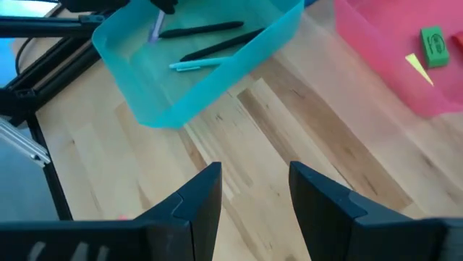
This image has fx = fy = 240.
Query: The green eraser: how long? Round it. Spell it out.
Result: Five centimetres
